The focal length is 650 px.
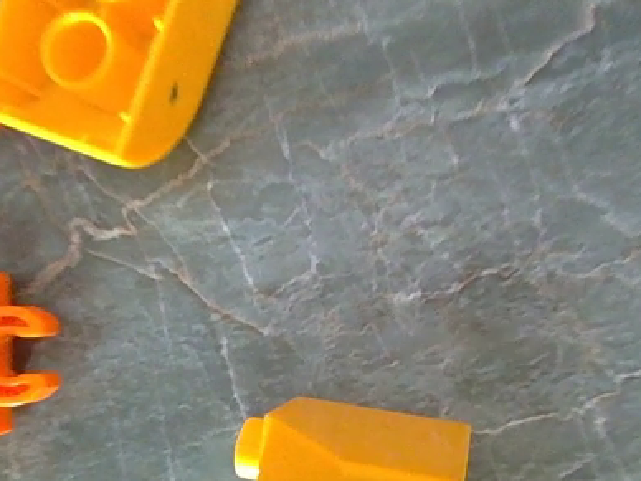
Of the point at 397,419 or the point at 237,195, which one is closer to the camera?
the point at 397,419

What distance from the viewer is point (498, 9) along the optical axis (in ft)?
0.388

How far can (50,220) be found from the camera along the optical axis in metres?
0.135

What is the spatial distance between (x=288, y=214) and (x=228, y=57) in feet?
0.109

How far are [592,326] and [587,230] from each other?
17 millimetres

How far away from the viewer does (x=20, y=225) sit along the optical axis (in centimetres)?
13.7

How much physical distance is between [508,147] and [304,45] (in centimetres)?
4.3

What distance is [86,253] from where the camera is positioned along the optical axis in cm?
13.2

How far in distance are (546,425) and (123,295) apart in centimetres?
8.4

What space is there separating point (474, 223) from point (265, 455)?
0.182 feet

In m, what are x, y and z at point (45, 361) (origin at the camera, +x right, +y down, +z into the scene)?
(-0.056, 0.025, 0.132)

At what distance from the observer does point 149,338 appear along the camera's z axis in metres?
0.127

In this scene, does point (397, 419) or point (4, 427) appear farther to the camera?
point (4, 427)

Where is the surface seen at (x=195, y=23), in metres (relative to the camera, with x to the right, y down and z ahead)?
(-0.021, -0.036, 0.114)

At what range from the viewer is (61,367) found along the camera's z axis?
131 mm

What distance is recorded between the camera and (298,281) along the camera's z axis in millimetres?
122

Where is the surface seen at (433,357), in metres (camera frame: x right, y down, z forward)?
(0.020, 0.021, 0.114)

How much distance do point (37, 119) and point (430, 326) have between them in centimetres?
7.6

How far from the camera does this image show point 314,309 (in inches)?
4.74

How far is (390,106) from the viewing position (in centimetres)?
12.1
